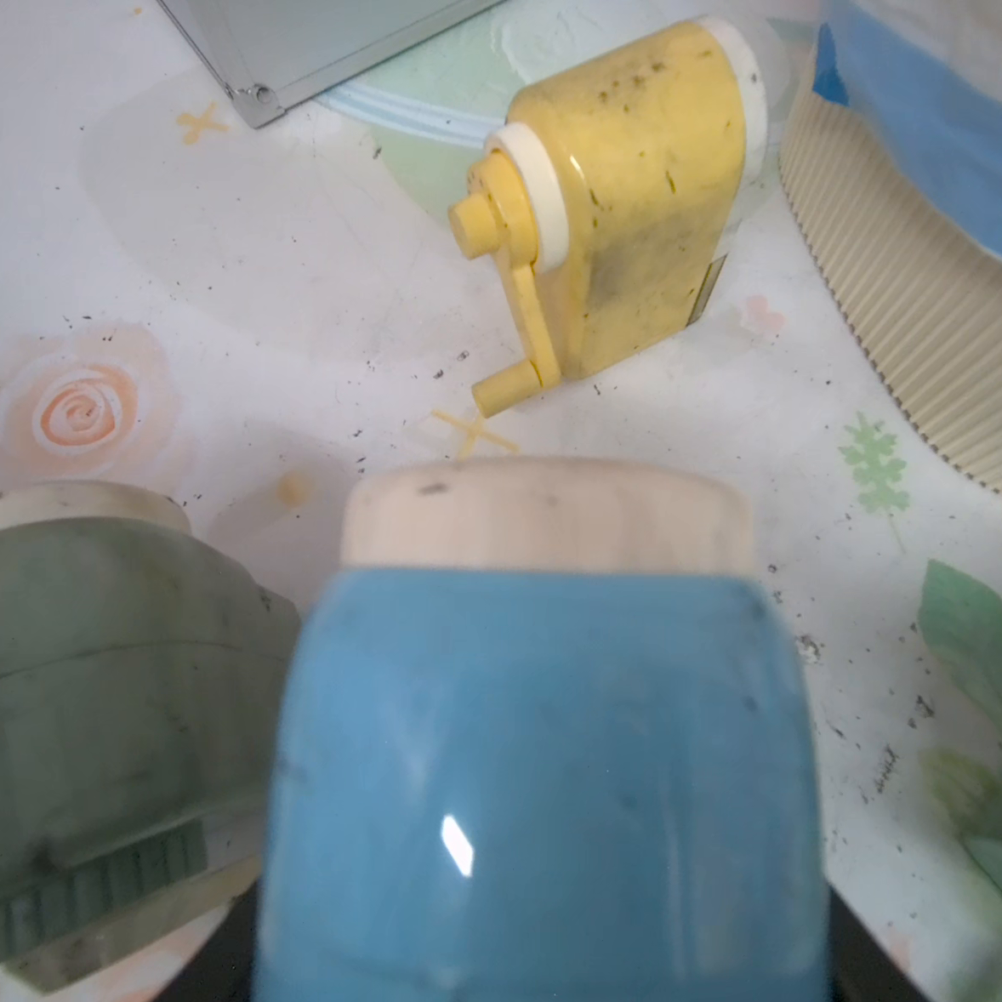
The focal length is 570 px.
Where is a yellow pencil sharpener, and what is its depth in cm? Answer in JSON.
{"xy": [622, 157], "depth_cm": 14.2}
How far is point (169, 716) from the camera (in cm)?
10.1
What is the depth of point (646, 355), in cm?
21.9
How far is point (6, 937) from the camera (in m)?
0.090
